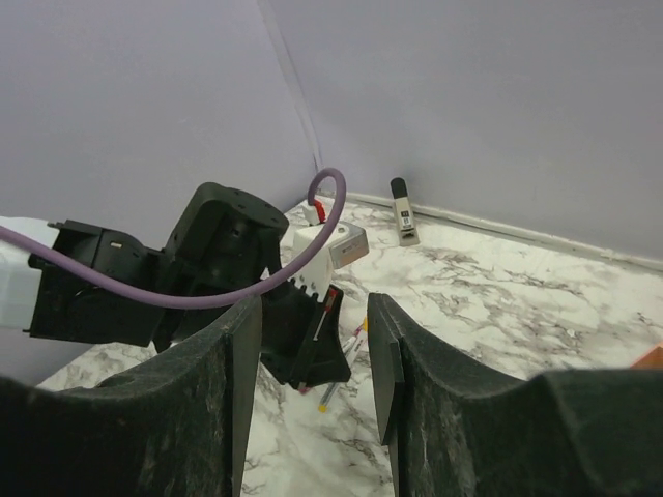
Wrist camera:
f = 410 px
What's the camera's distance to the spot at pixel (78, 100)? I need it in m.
~0.591 metres
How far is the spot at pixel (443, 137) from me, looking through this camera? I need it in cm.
~66.8 centimetres
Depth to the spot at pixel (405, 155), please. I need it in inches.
~29.4 inches
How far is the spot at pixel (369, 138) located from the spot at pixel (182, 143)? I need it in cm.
~34.2 centimetres
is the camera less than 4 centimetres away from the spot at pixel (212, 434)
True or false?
False
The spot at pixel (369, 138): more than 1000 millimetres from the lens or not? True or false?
False
